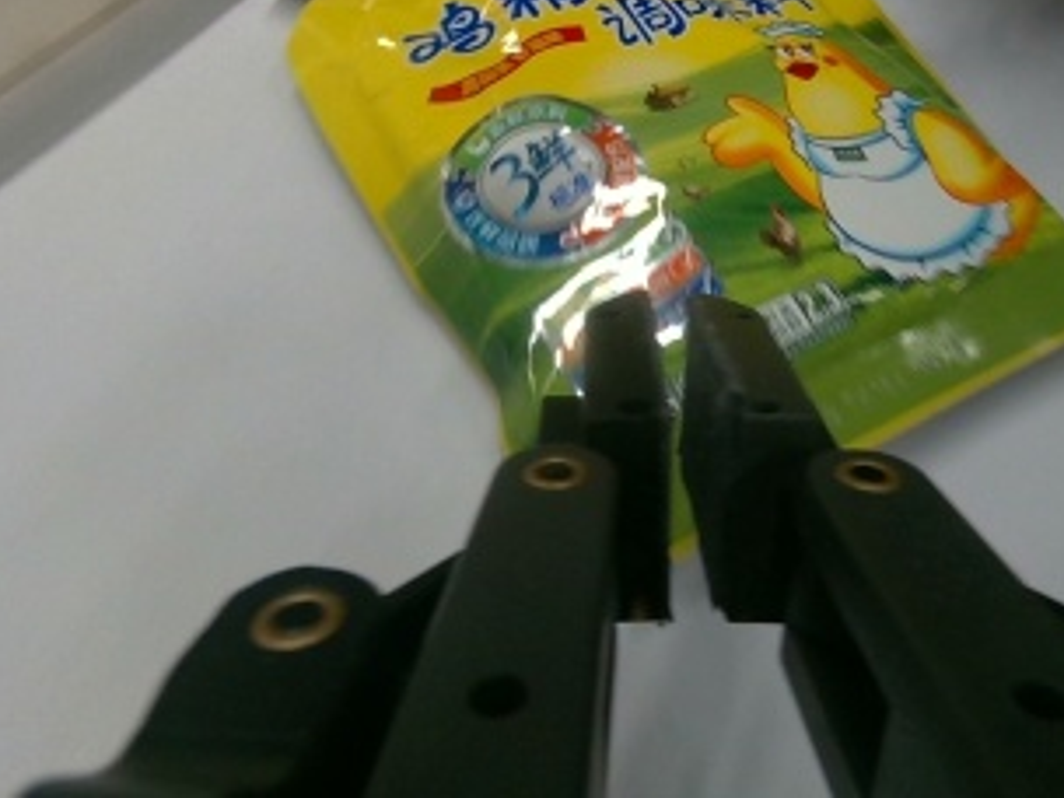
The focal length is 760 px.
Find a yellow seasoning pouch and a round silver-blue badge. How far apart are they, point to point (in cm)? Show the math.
Yellow seasoning pouch: pixel (698, 152), depth: about 15.7 cm
Round silver-blue badge: pixel (551, 194), depth: about 15.2 cm
Offset in the image plane: about 3.2 cm
Depth offset = 15.7 - 15.2 = 0.5 cm
Straight-line distance = sqrt(offset in the image plane^2 + depth offset^2) = sqrt(3.2^2 + 0.5^2) = 3.2 cm
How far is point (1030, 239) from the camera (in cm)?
15.6
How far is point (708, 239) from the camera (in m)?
0.148
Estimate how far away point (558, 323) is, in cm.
14.0
